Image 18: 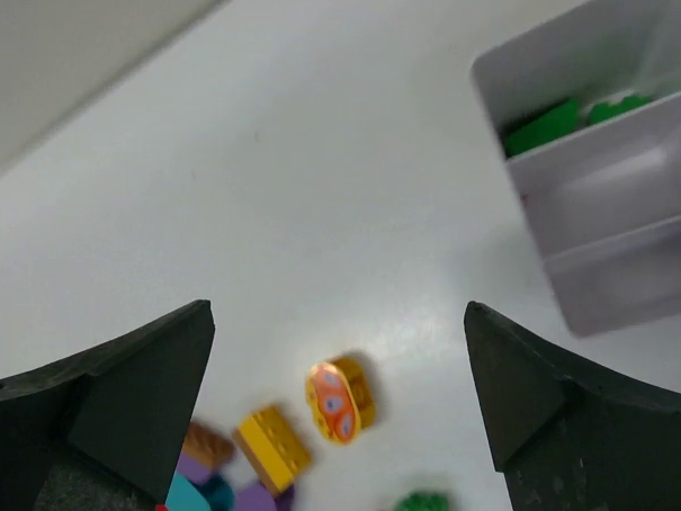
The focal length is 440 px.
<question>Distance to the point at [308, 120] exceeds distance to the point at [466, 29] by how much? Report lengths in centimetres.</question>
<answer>5.7 cm</answer>
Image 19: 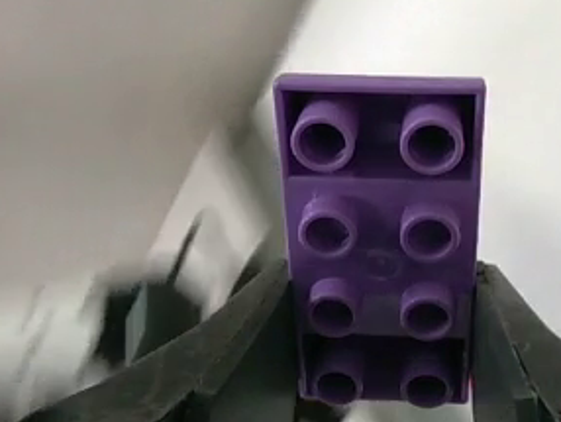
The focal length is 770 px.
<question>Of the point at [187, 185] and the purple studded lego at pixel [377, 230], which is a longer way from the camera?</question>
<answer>The point at [187, 185]</answer>
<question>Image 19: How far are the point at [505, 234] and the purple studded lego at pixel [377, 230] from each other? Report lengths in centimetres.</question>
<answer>35.1 cm</answer>
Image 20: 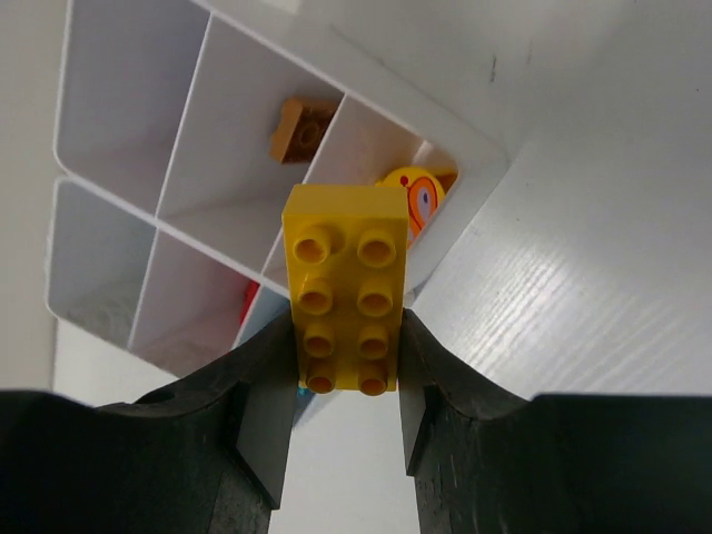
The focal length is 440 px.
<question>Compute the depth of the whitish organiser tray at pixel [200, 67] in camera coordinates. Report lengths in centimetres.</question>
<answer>16.2 cm</answer>
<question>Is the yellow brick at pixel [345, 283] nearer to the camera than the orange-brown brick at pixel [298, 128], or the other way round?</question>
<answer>The yellow brick</answer>
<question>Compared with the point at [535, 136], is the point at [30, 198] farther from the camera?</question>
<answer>Yep</answer>
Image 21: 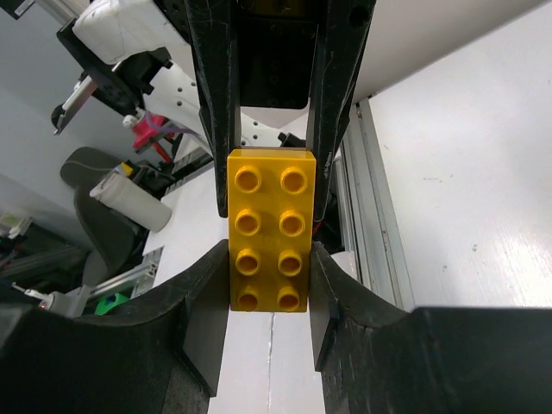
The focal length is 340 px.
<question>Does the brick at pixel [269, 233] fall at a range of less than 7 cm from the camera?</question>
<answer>Nope</answer>
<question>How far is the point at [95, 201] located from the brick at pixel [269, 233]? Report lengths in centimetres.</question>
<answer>193.9 cm</answer>
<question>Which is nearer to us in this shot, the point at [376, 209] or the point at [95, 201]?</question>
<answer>The point at [376, 209]</answer>
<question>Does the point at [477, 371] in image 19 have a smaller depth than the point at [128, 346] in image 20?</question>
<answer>Yep</answer>
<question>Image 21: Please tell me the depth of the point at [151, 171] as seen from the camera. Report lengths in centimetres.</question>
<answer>272.6 cm</answer>
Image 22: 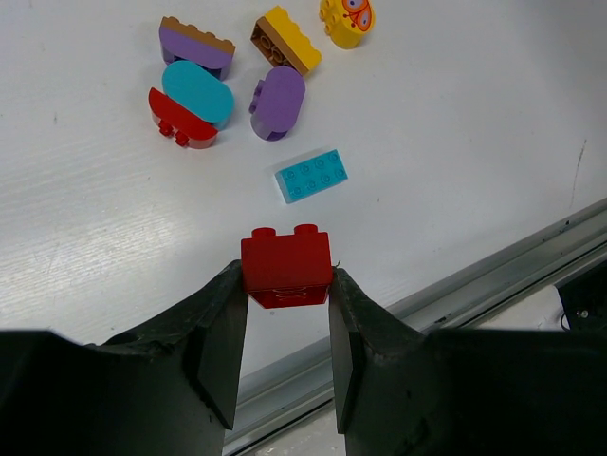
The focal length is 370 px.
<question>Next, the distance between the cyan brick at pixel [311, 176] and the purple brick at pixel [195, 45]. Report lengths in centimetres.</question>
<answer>15.1 cm</answer>
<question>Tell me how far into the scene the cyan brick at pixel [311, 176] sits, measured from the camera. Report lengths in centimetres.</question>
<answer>35.5 cm</answer>
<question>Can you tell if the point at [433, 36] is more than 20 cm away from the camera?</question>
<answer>Yep</answer>
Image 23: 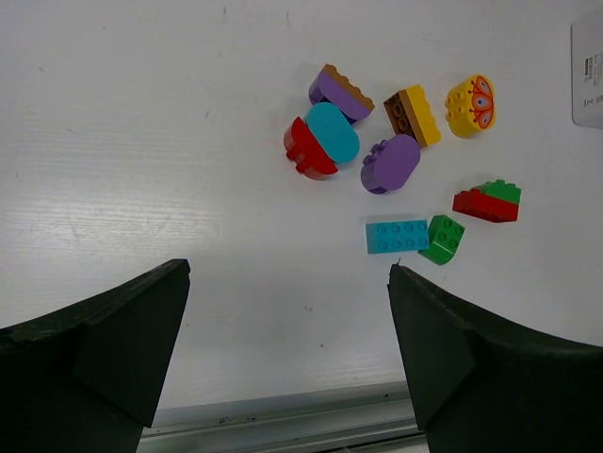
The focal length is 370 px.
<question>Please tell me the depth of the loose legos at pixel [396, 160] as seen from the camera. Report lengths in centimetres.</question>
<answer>37.0 cm</answer>
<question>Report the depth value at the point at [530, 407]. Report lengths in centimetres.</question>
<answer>5.8 cm</answer>
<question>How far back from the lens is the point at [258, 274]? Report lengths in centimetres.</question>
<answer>35.5 cm</answer>
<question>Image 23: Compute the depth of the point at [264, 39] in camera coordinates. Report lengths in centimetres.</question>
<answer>36.9 cm</answer>
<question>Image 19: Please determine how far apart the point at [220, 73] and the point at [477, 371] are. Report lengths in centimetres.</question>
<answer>72.4 cm</answer>
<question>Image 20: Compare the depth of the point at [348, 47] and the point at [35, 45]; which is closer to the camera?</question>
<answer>The point at [348, 47]</answer>
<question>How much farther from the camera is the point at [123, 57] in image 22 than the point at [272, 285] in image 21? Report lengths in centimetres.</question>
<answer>19.2 cm</answer>
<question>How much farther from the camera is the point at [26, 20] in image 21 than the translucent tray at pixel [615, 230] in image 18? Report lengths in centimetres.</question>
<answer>182.1 cm</answer>
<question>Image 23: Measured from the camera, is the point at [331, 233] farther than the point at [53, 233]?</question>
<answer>Yep</answer>
